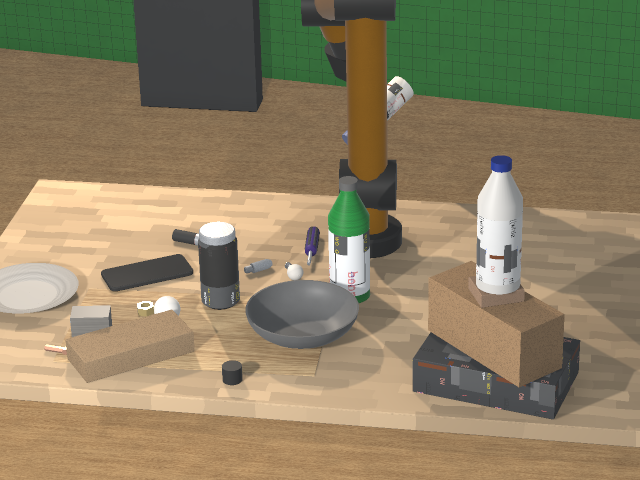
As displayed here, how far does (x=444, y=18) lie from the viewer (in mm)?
5725

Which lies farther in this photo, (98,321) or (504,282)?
(98,321)

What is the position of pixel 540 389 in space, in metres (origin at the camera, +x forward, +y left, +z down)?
(2.695, -0.322, 0.218)

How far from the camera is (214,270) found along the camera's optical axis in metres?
2.970

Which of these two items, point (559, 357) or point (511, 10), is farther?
point (511, 10)

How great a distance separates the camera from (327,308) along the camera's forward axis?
297.8 cm

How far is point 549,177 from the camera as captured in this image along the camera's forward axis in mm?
5335

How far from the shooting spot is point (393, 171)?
3.110 m

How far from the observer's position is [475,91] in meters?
5.806

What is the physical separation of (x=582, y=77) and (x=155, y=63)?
1.322 meters

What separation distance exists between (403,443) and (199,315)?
1274 mm

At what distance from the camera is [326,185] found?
532.0 centimetres

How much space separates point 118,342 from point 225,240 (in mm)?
244

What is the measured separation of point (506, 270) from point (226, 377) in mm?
463

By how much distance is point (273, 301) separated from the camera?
2.982 metres

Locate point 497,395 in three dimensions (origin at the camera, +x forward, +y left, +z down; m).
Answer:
(2.728, -0.262, 0.230)

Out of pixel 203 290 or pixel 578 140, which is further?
pixel 578 140
